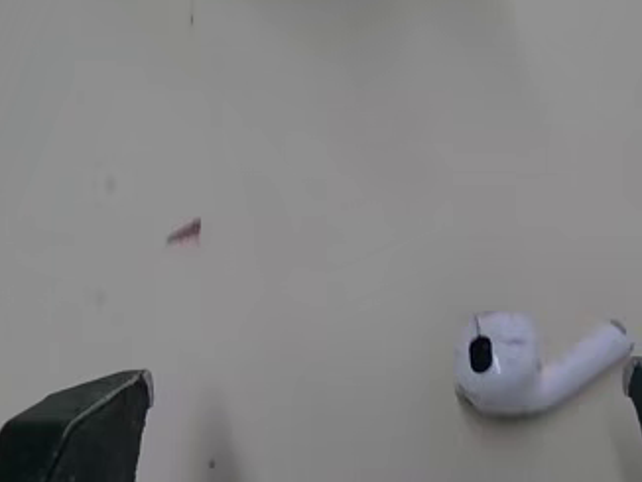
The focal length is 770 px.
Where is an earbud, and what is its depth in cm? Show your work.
Position in the image: (524, 368)
Endpoints: (456, 360), (601, 374)
Size in pixels = sqrt((601 - 456)^2 + (374 - 360)^2) = 146 px
Actual size: about 2.4 cm
Depth = focal length * actual size / size in pixels = 770 * 2.4 / 146 = 12.7 cm
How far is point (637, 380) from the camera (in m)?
0.100
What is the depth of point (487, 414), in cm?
12.9
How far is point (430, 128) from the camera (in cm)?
14.8
